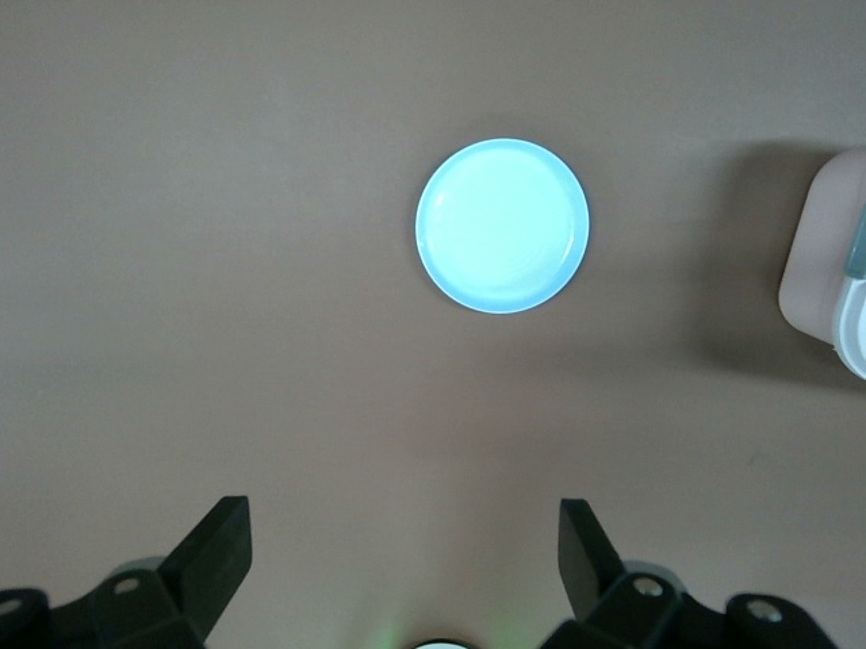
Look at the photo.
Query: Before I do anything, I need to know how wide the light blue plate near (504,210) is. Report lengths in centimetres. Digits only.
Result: 18.5
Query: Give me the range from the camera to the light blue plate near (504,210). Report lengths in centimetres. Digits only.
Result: 57.3
